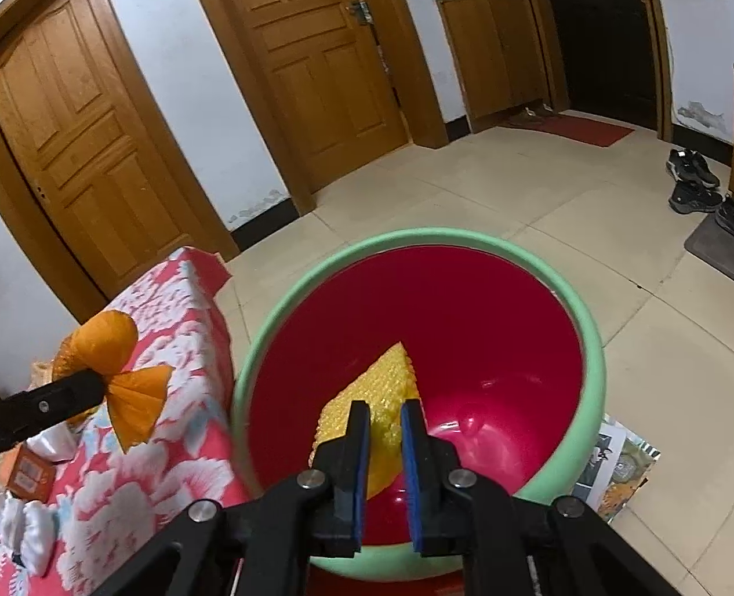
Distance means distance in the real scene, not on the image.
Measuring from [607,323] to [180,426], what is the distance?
89.9 cm

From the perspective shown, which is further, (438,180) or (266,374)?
(438,180)

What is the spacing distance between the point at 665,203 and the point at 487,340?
127.7cm

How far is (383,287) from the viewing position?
310mm

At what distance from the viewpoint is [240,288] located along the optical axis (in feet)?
4.85

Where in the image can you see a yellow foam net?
(375, 398)

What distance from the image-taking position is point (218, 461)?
0.16 metres

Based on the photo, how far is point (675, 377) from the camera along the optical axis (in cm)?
55.2

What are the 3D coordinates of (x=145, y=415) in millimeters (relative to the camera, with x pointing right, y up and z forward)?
(-112, -57, 146)

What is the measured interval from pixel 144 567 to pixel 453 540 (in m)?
0.07

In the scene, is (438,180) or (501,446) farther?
(438,180)

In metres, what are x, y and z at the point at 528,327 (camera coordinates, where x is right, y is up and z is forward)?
(0.126, -0.022, 0.257)

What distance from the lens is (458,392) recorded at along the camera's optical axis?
394 millimetres

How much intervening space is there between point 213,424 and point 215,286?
0.34m

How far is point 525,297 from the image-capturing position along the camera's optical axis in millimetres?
241

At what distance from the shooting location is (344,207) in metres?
1.71

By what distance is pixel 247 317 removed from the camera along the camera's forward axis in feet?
4.27

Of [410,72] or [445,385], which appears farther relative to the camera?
[410,72]
